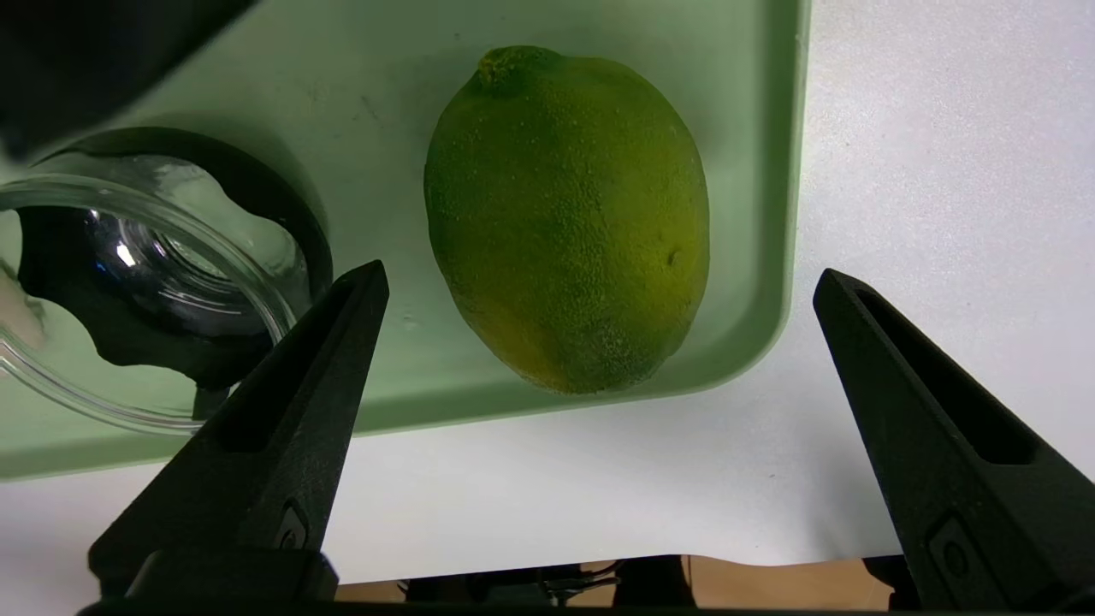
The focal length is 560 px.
Can the hand, opened 5.1 inches, get around the green fruit at (x=569, y=222)?
Yes.
Roughly how far is the green fruit at (x=569, y=222) from the tray at (x=531, y=413) in the actual scene? Answer in inches. Round it. Tell me briefly.
The green fruit at (x=569, y=222) and the tray at (x=531, y=413) sit about 5 inches from each other.
What distance is the green fruit at (x=569, y=222) from the camera at? Answer in inches. Round it. Tell me briefly.
The camera sees the green fruit at (x=569, y=222) at a depth of 4 inches.
What distance is the tray at (x=531, y=413) from the camera at? Answer in inches. Round it. Tell me briefly.
The z-distance from the camera to the tray at (x=531, y=413) is 8 inches.
